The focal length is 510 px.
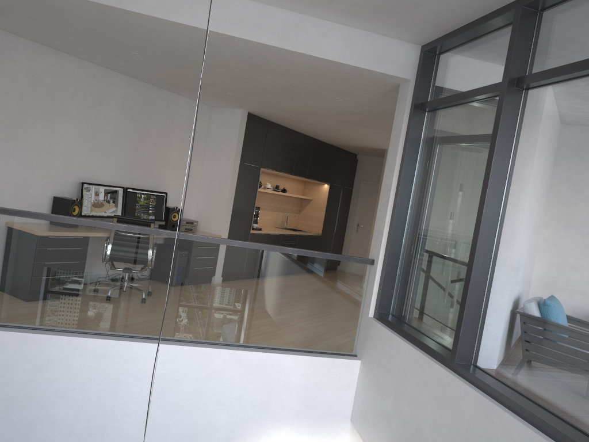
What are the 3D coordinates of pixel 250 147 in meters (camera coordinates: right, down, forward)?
(-0.70, -1.17, 8.07)

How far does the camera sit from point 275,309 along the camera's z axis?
4.40m

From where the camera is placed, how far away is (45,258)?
12.8ft

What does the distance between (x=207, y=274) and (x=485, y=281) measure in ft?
7.10

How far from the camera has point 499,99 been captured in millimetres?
3241

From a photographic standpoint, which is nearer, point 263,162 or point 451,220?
point 451,220

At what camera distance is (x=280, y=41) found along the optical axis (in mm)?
4097

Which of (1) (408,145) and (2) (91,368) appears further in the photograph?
(1) (408,145)

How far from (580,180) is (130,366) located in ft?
11.2

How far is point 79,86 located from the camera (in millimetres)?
5992

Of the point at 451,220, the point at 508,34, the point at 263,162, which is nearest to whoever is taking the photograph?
the point at 508,34

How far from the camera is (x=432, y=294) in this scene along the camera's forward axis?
3.89m

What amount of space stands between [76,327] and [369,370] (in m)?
2.42

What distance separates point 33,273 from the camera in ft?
12.8

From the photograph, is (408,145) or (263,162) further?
(263,162)

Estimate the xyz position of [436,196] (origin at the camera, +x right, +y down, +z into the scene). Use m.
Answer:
(1.13, -0.19, 4.04)

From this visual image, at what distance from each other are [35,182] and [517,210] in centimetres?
502

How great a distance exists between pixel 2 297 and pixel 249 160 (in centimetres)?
478

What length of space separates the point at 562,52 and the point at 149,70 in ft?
14.7

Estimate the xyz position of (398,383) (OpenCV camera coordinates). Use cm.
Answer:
(79, 122, 384)

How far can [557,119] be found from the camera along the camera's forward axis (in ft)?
9.52

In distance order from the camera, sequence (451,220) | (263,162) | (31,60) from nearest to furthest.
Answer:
(451,220), (31,60), (263,162)

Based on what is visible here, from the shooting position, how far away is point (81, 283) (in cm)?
398
